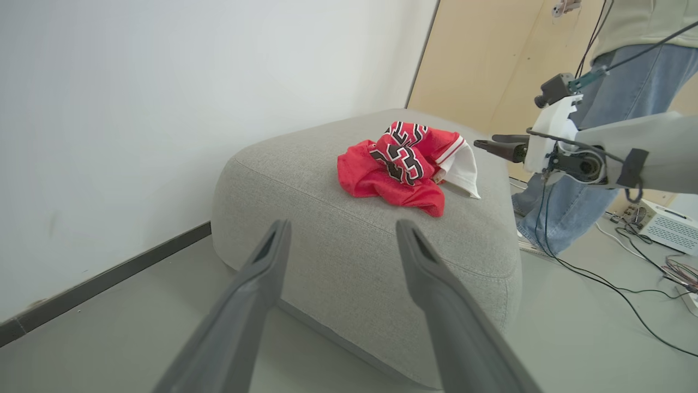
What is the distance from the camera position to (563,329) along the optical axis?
759mm

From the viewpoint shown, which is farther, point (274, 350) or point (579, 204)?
point (579, 204)

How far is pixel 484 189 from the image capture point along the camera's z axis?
0.552 m

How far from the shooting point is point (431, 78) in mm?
1878

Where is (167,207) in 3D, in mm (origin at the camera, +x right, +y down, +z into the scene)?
(-458, -1, 660)

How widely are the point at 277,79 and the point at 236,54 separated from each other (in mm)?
167

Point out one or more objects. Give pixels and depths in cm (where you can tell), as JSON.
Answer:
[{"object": "seat", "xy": [355, 256], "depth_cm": 41.5}, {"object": "white box", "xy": [668, 224]}, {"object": "dark skirting", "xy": [108, 279], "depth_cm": 59.0}]

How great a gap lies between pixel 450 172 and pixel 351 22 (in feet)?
2.762

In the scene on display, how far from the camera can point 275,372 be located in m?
0.528

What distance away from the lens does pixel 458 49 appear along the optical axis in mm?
1740

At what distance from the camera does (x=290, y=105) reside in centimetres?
89.9

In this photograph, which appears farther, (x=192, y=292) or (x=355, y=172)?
(x=192, y=292)

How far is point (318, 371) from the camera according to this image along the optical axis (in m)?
0.547

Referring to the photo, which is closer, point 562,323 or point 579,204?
point 562,323

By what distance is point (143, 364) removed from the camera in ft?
1.593

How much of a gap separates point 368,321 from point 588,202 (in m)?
0.974

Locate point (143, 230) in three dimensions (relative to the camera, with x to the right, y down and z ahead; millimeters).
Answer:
(-497, 53, 625)

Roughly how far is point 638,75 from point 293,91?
108.6cm
